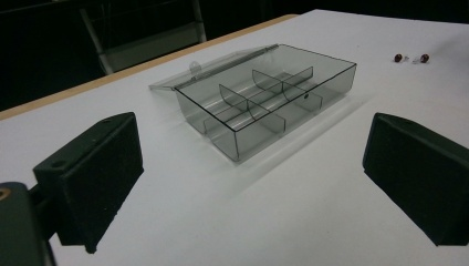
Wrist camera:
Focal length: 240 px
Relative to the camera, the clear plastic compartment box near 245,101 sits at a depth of 30.0 centimetres.
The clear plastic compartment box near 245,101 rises 4.7 centimetres from the table.
